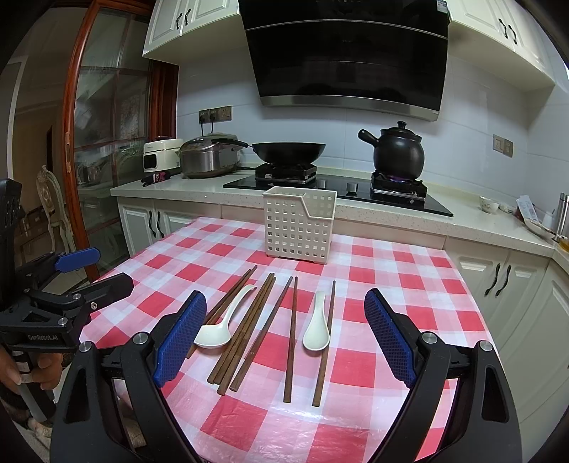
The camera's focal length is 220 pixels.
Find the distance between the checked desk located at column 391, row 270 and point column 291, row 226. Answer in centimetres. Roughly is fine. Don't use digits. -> twenty-four centimetres
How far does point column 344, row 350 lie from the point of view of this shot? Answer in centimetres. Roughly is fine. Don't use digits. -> twenty-six centimetres
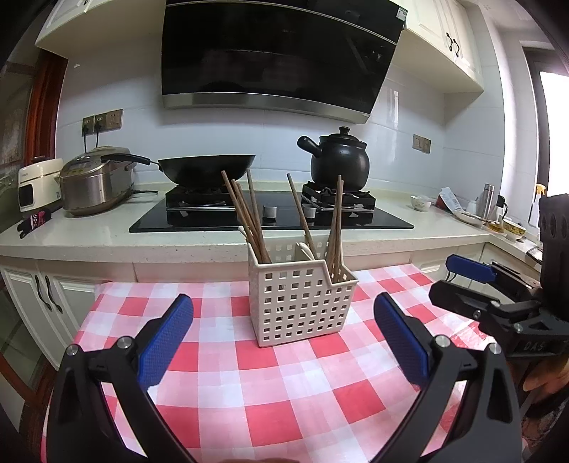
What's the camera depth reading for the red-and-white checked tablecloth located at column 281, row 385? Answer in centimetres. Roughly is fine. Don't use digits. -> twenty-four centimetres
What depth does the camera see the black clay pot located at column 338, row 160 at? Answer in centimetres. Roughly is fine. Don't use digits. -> sixty-five centimetres
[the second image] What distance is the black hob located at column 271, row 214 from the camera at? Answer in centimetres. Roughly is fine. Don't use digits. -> fifty-three centimetres
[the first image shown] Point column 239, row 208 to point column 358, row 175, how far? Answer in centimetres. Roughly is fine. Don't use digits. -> sixty-seven centimetres
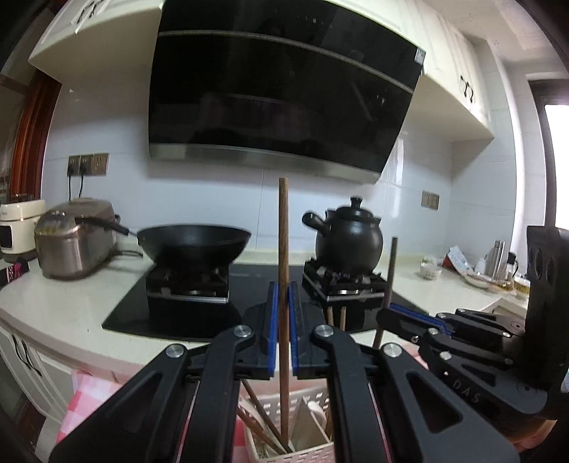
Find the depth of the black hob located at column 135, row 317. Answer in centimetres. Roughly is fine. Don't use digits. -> thirty-five centimetres
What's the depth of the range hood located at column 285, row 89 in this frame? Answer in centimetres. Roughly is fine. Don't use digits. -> fifty-eight centimetres
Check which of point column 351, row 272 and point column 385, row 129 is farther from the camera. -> point column 385, row 129
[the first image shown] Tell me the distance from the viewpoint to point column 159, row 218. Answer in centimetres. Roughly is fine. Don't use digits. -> eighty-seven centimetres
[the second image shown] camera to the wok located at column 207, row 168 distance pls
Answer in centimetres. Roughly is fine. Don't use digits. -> fifty-three centimetres
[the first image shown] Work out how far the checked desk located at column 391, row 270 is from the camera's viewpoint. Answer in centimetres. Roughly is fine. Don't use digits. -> forty-five centimetres
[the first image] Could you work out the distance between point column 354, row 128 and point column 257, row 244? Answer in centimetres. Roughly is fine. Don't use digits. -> eighty-four centimetres
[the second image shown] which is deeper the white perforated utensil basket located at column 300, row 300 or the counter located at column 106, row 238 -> the counter
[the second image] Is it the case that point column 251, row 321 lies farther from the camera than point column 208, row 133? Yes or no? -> no
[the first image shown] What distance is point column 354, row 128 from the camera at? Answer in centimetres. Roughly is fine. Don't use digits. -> one hundred centimetres
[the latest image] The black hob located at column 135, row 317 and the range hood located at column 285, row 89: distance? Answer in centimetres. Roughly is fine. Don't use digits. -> seventy-three centimetres
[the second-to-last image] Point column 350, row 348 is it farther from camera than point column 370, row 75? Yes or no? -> no
